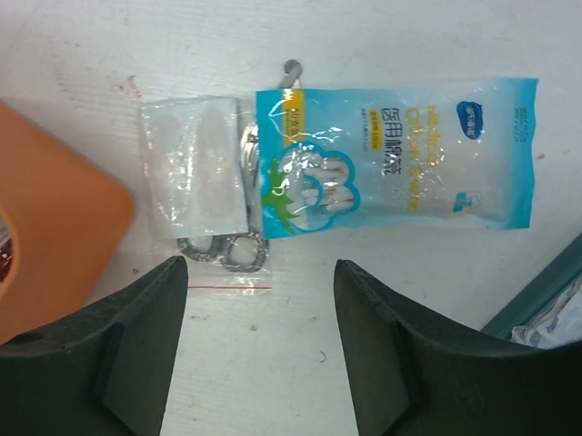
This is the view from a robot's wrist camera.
Input: Would 6 cm of travel straight ahead put the fingertips further forward than the packet at (405, 154)?
Output: no
Input: Which side should the packet at (405, 154) be moved toward, right or left in this photo, to come in line with the gripper?
Output: left
